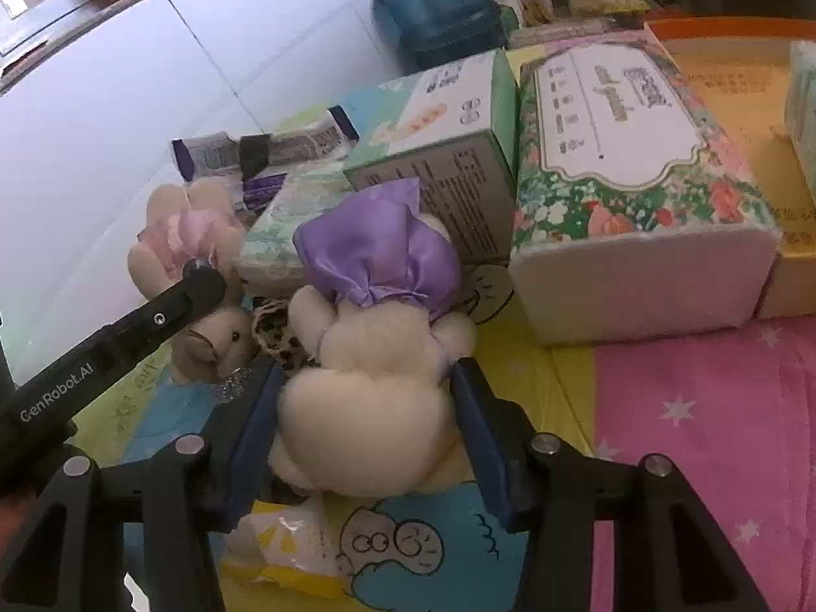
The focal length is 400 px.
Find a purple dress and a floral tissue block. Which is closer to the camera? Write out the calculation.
Purple dress: pixel (374, 254), depth ≈ 12.0 cm
Floral tissue block: pixel (635, 202), depth ≈ 8.8 cm
Depths: 8.8 < 12.0
Answer: floral tissue block
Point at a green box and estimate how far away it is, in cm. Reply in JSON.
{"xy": [439, 150], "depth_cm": 13.9}
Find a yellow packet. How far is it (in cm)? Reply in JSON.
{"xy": [283, 555], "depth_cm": 10.0}
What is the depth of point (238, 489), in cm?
7.1
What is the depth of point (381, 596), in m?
0.098
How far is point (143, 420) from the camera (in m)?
0.219
